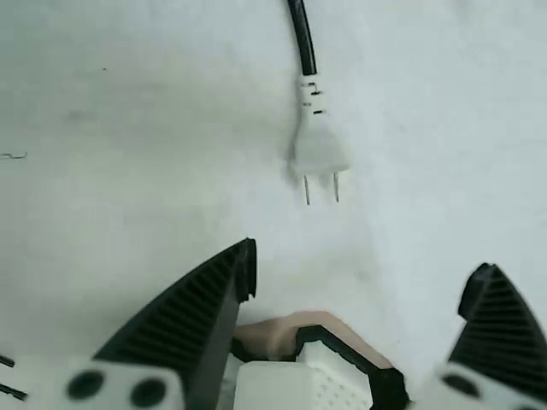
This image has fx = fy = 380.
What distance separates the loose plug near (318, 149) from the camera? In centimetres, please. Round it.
15 centimetres
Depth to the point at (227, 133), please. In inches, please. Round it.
6 inches
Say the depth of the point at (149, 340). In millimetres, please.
87 millimetres
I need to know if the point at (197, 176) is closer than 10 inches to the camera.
yes
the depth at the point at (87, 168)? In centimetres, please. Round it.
17 centimetres
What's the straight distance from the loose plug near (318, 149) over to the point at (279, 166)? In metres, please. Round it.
0.02 metres
